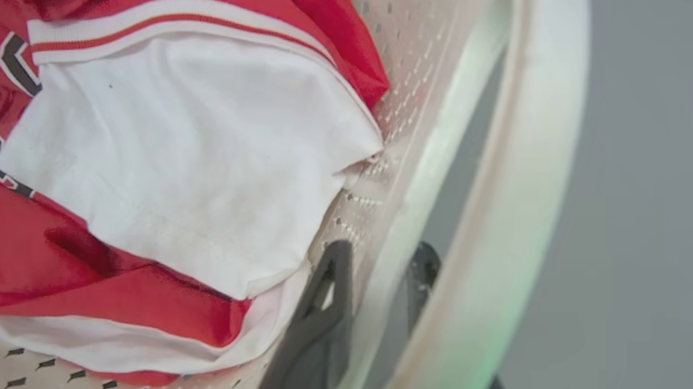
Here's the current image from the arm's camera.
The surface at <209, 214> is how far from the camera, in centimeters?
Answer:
approximately 19.4 cm
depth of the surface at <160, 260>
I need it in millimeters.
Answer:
approximately 191 mm
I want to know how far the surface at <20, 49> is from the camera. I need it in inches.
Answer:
approximately 8.4 in
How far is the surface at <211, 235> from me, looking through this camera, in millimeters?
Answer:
approximately 196 mm
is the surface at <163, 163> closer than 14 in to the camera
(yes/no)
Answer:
yes
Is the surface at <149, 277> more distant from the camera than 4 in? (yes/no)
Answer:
yes
